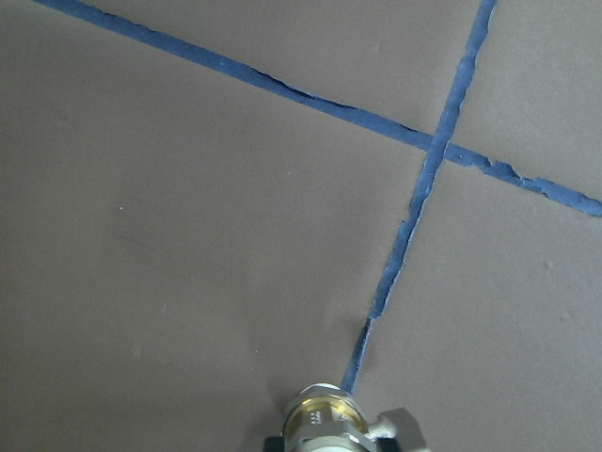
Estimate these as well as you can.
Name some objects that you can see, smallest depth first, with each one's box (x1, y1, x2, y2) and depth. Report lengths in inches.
1. blue tape: [341, 0, 497, 394], 9.9 in
2. blue tape: [35, 0, 602, 217], 10.1 in

